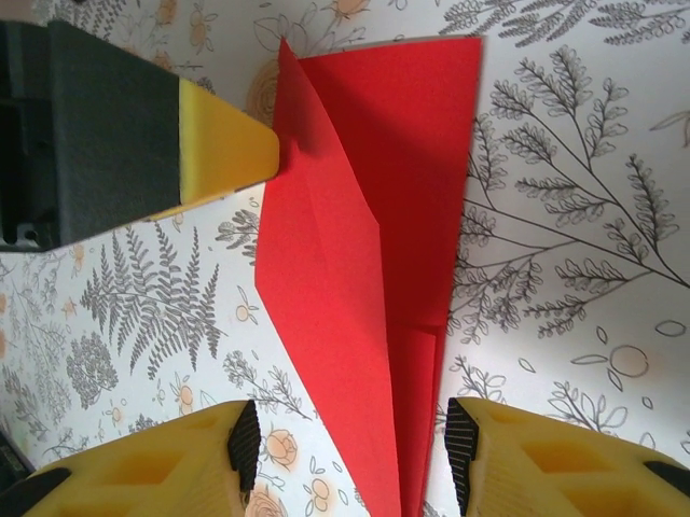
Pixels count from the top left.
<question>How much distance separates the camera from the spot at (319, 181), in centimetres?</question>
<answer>16.7</answer>
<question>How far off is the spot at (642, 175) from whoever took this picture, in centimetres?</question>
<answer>11.7</answer>
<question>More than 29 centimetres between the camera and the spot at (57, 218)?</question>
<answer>No</answer>
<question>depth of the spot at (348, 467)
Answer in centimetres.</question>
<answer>17.0</answer>
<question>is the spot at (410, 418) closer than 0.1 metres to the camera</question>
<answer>No</answer>
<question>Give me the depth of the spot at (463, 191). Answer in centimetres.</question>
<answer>14.5</answer>
